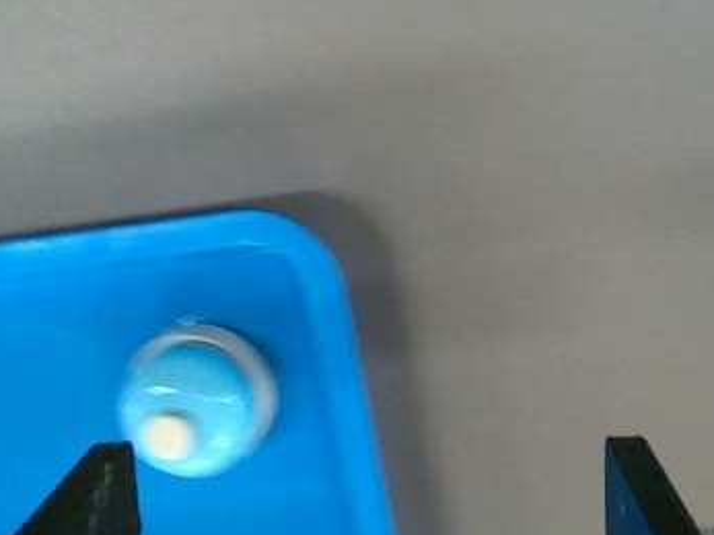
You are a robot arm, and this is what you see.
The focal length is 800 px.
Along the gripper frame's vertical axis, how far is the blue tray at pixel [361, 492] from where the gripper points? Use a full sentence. The up/down move of the end effector in its own frame that lines it up with the blue tray at pixel [361, 492] is 9.5 centimetres down.
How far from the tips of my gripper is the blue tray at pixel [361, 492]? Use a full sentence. The gap from the gripper tips to the blue tray at pixel [361, 492] is around 18.3 centimetres.
